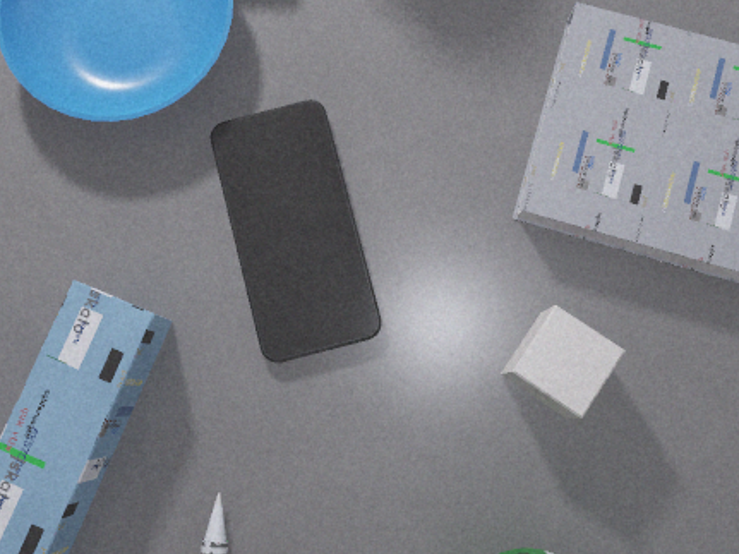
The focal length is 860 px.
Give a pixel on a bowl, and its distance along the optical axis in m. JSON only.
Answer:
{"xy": [114, 7], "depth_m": 0.504}

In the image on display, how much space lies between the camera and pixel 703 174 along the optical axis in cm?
46.8

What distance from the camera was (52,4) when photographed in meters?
0.50

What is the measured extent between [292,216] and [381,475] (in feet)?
0.49

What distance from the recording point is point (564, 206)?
0.47 metres

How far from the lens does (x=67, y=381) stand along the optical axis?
0.44 m

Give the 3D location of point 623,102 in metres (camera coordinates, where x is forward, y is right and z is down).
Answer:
(0.474, 0.138, -0.095)

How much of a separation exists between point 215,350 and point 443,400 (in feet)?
0.42

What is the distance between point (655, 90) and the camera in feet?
1.56

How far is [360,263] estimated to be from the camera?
0.48 meters

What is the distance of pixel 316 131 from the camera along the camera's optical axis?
19.25 inches

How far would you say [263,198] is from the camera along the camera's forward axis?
0.48 metres

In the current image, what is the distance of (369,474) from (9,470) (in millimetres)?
186

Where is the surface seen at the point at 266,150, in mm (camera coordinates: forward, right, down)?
(487, -59, -72)

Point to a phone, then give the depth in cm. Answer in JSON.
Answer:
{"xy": [295, 232], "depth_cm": 48.1}

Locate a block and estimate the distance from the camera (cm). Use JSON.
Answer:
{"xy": [563, 362], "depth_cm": 43.8}

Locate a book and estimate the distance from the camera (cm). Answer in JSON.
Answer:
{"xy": [708, 156], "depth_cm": 46.9}
